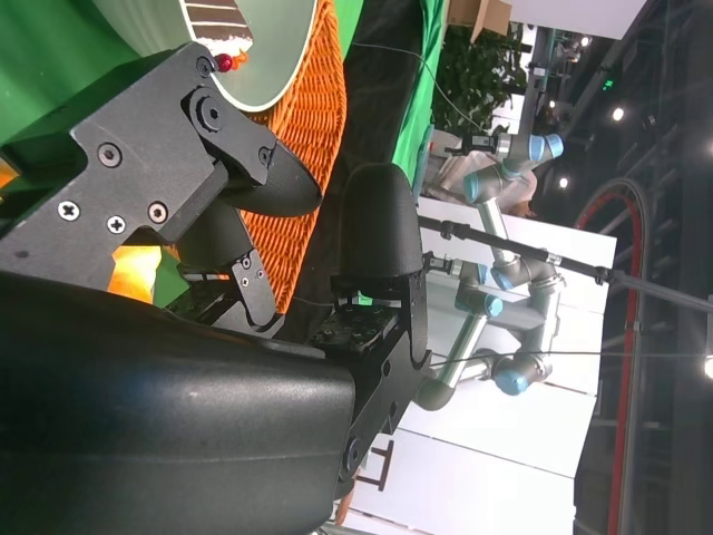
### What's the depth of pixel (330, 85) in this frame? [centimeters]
48.3 cm

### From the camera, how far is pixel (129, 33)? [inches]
8.8 in

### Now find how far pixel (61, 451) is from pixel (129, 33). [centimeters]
23.2 cm

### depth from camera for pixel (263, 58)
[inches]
11.9 in

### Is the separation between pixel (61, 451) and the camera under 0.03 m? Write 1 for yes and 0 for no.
0

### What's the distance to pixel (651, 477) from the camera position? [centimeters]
348.1 cm

